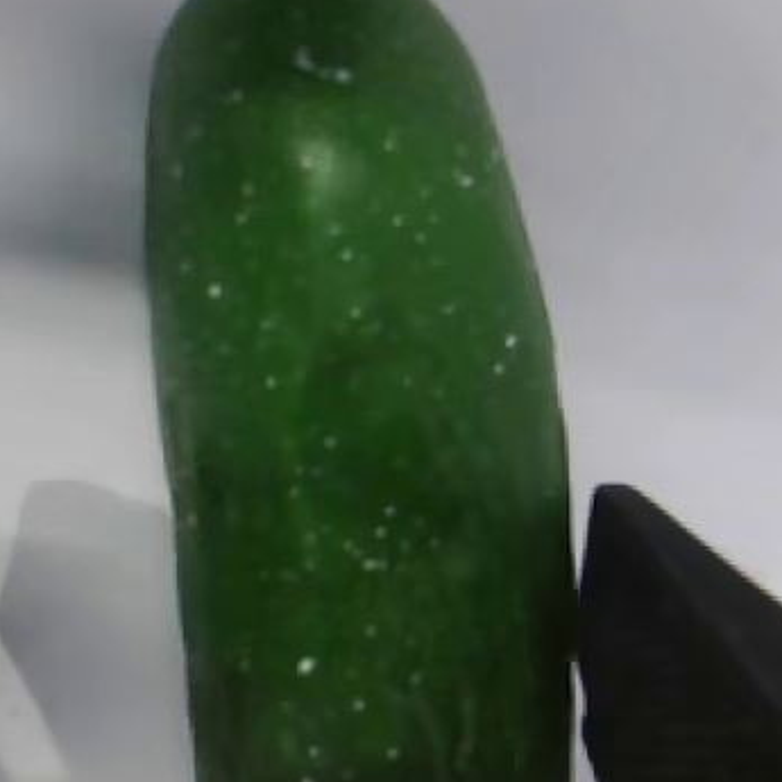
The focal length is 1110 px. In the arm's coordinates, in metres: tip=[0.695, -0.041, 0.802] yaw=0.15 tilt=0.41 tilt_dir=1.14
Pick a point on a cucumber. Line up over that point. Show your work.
Cucumber: at (345, 350)
Spot straight below the gripper: (281, 563)
Offset right in the picture ≈ 0.001 m
Offset up in the picture ≈ 0.025 m
Picture right, in the arm's axes = (cos(yaw), sin(yaw)) = (cos(0.15), sin(0.15)) = (0.989, 0.149)
Picture up, in the arm's axes = (-sin(yaw), cos(yaw)) = (-0.149, 0.989)
Move = offset right · picture right + offset up · picture up = 0.001 · (0.989, 0.149) + 0.025 · (-0.149, 0.989) = (-0.003, 0.025) m
Target = tip + move = (0.695, -0.041) + (-0.003, 0.025) = (0.692, -0.016) m
Distance to move = √((-0.003)² + 0.025²) = 0.025 m
Lined up before the move (within 0.02 m)? 0.025 ≥ 0.02, so no
